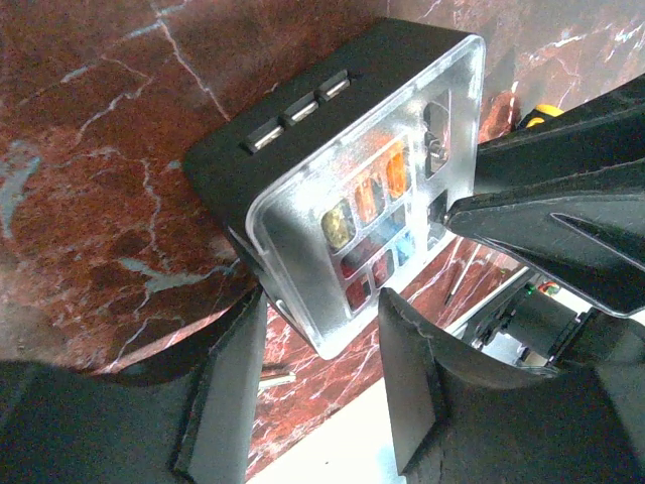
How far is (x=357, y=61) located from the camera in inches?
4.42

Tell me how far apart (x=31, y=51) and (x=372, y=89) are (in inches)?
2.88

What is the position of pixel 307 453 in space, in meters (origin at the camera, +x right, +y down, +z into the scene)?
(-0.011, 0.148, 0.277)

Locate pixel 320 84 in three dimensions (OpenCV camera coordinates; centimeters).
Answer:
(-0.1, -4.3, 10.7)

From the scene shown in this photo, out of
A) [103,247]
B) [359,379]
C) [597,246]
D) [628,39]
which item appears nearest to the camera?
[103,247]

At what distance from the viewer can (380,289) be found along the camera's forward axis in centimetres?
14.3

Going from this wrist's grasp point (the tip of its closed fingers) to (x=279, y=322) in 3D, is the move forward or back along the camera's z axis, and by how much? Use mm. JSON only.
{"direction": "forward", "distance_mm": 25}

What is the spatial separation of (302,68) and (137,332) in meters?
0.096

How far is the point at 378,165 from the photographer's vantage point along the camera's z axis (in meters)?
0.107

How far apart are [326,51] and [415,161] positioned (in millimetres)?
43

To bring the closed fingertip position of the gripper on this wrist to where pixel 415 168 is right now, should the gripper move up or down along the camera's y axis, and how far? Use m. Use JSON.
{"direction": "up", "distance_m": 0.041}

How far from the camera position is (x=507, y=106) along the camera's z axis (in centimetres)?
21.9

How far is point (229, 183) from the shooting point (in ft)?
0.300

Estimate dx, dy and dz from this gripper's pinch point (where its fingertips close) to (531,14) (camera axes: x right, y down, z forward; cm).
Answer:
(10.7, -12.9, 3.9)

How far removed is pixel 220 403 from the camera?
8.6 centimetres

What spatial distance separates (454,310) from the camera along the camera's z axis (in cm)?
34.4

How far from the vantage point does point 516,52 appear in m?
0.197

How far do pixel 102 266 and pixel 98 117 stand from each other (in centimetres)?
4.0

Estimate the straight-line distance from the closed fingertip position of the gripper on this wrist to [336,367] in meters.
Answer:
0.106

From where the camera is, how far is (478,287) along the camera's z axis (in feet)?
1.176

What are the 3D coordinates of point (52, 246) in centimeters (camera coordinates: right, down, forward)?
(-6.5, 0.1, 9.4)

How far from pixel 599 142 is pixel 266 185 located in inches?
5.09

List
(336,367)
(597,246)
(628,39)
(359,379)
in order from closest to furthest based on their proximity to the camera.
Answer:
1. (597,246)
2. (336,367)
3. (359,379)
4. (628,39)

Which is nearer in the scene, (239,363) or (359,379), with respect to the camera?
(239,363)

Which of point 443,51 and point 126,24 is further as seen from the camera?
point 443,51

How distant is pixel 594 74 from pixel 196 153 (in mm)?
315
